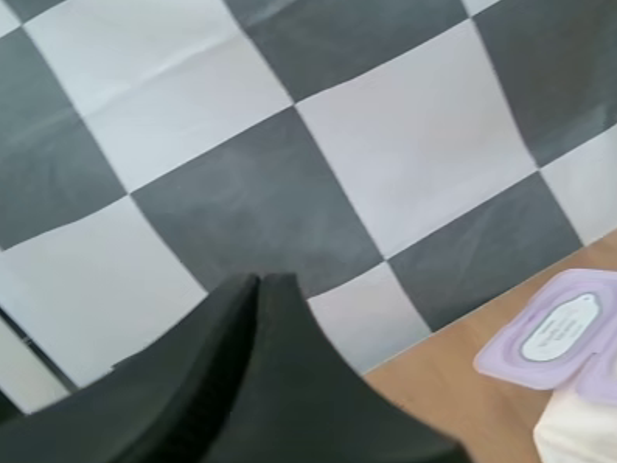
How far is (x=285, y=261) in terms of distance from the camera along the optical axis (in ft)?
1.712

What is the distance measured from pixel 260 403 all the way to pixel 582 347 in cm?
32.2

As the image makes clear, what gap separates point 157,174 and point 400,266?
0.218 meters

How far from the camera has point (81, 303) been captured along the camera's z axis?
1.767 feet

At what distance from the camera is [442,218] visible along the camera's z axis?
1.712 ft

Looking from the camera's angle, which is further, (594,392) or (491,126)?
(491,126)

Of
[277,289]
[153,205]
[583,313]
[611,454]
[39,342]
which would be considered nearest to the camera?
[277,289]

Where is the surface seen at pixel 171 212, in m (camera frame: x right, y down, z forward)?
(-0.112, -0.017, 0.505)

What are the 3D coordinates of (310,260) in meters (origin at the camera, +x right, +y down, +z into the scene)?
(0.002, 0.024, 0.523)

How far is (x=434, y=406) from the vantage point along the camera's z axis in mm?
473

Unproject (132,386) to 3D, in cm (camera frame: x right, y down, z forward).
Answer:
(-2.3, 2.0, 8.1)

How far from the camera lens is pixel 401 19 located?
45.1 cm

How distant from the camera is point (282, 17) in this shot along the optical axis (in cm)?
44.9

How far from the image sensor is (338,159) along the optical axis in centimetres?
50.1

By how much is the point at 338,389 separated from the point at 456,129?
1.461ft

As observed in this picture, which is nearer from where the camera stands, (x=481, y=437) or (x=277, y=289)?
(x=277, y=289)

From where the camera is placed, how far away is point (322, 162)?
50.1 centimetres

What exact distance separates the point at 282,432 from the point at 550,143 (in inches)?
19.78

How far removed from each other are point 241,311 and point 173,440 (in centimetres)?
4.4

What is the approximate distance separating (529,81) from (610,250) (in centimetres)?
16.0

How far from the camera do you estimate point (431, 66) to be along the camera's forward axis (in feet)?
1.533

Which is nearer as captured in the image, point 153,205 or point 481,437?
point 481,437

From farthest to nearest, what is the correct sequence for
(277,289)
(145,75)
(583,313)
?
1. (145,75)
2. (583,313)
3. (277,289)
